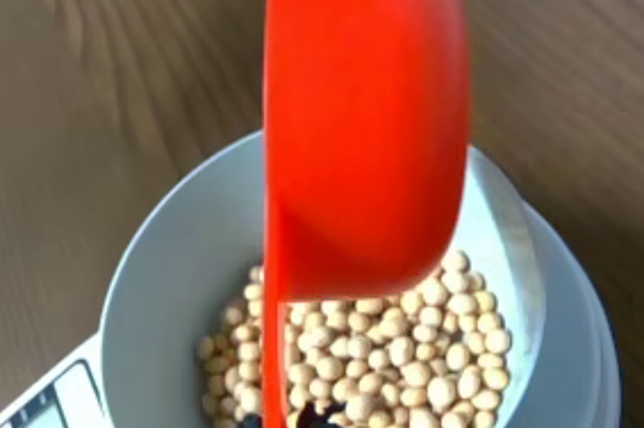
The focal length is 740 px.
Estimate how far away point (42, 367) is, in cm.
32.5
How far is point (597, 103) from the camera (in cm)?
28.7
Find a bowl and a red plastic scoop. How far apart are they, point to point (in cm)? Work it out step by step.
Bowl: pixel (194, 249), depth ≈ 23.4 cm
Red plastic scoop: pixel (367, 55), depth ≈ 9.1 cm
Difference across the image ≈ 4.5 cm
Depth difference = 23.4 − 9.1 = 14.3 cm
Distance = √(difference across the image² + depth difference²) = √(4.5² + 14.3²) = 15.0 cm
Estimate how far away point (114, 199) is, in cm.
36.4
